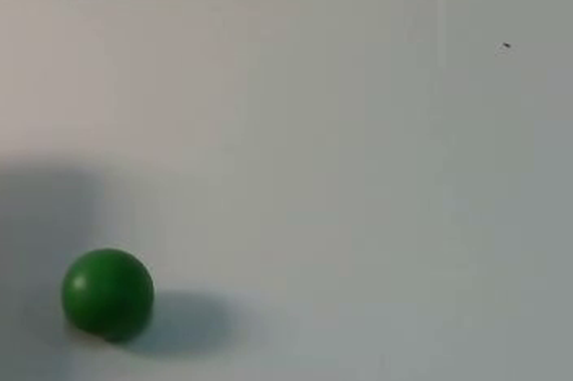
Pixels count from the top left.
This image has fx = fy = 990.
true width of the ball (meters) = 0.042
